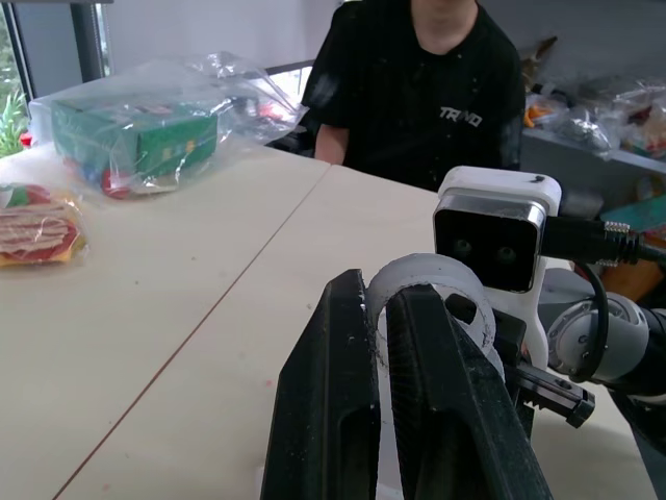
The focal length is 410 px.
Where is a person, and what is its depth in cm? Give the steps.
Position in the image: (417, 84)
Edges: (303, 95), (524, 95)
Size in pixels = 524 - 303 = 221 px
True size ≈ 47.5 cm
Distance from the camera = focal length × true size / size in pixels = 410 × 47.5 / 221 = 88.1 cm
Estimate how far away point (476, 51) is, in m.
0.845
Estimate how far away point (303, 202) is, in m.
0.564
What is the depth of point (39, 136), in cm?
48.5
